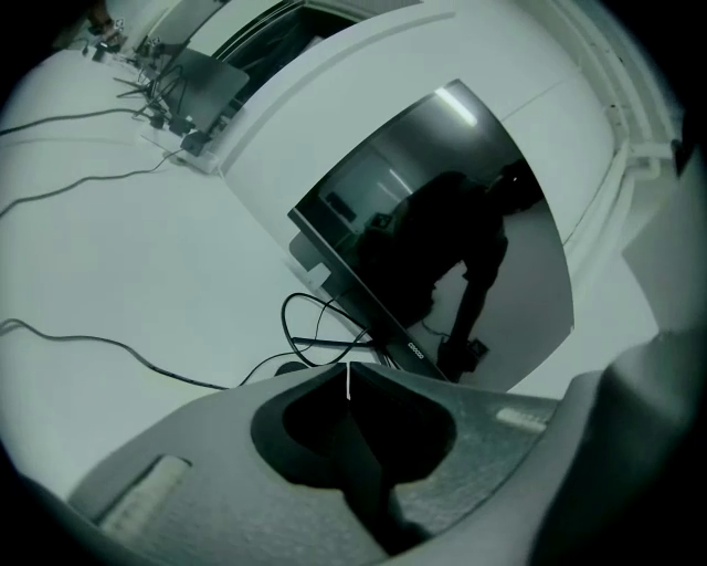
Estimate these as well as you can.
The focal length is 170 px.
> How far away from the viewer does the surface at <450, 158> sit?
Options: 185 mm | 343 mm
185 mm
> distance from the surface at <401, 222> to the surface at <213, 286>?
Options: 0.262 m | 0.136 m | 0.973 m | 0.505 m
0.262 m
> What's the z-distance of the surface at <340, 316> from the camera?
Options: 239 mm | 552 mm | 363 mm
363 mm
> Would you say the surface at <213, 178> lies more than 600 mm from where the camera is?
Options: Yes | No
No
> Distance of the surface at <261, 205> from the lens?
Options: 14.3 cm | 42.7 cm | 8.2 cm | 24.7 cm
42.7 cm
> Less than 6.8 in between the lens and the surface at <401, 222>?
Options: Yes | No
No
